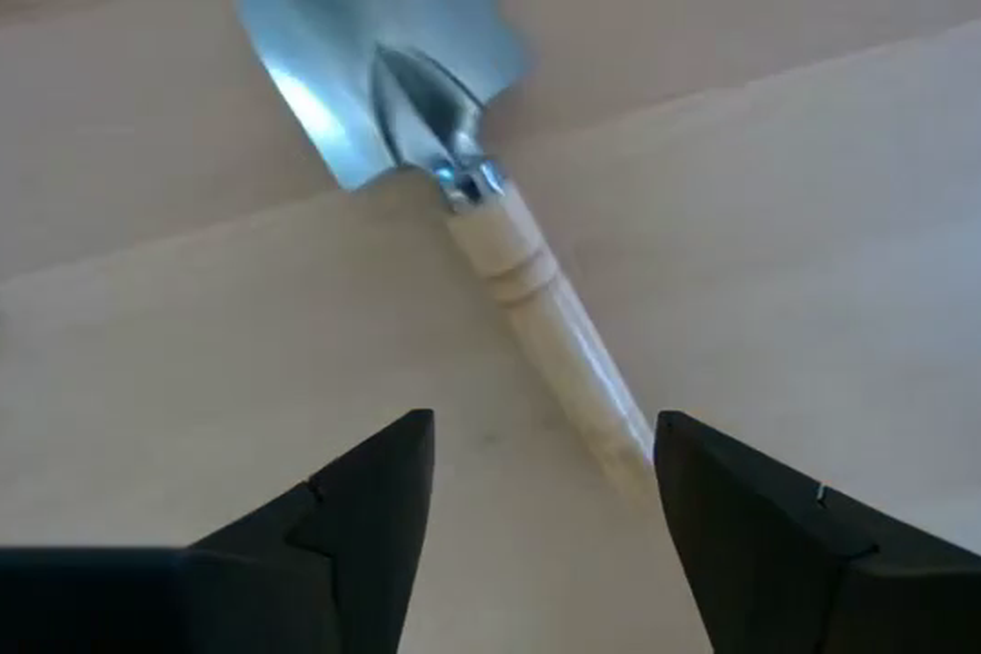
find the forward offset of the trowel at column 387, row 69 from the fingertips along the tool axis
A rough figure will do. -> ~3 cm
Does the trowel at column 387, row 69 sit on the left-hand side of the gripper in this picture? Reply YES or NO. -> YES
